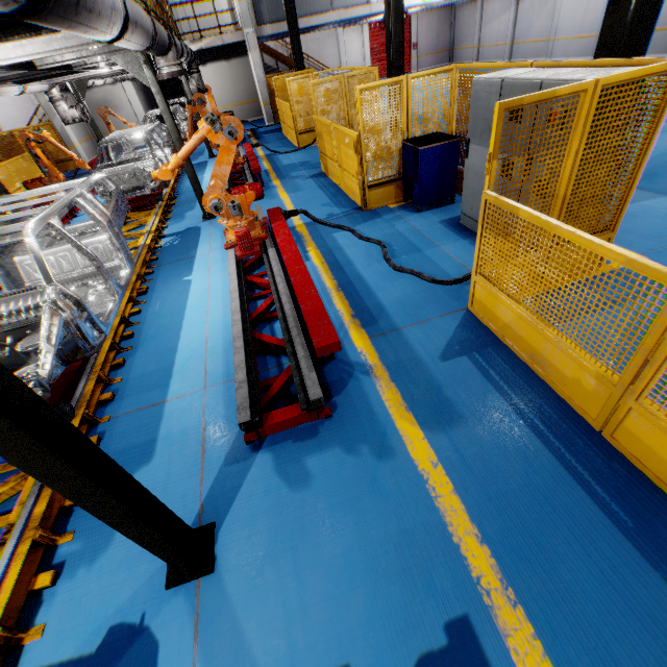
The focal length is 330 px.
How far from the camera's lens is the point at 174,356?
4.57m

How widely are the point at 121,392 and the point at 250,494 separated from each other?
2.41 metres

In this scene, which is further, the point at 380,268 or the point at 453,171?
the point at 453,171

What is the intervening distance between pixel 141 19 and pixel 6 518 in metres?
5.52

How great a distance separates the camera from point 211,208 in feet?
18.7

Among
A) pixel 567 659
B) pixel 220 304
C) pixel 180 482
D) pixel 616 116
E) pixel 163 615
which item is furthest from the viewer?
pixel 220 304

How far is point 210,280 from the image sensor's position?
6.08 m

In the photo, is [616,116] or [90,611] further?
[616,116]

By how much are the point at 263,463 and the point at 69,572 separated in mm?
1690

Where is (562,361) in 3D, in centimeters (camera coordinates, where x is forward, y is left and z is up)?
(307, -211, -25)

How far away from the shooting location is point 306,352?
364 cm

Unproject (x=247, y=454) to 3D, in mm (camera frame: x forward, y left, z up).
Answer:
(3244, 836, -1181)

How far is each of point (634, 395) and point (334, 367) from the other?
266 cm

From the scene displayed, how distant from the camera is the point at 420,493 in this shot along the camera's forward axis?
8.93 feet

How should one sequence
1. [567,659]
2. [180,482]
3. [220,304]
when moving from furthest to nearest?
[220,304]
[180,482]
[567,659]

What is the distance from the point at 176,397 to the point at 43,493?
55.1 inches

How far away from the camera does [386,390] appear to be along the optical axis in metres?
3.57

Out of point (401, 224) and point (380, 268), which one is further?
point (401, 224)

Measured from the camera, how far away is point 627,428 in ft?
8.57

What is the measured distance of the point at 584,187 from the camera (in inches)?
147

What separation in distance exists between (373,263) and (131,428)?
4160 mm

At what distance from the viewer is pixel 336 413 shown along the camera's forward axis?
3.45 meters

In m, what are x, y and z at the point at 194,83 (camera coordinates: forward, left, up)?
(13.74, 5.73, 10.29)
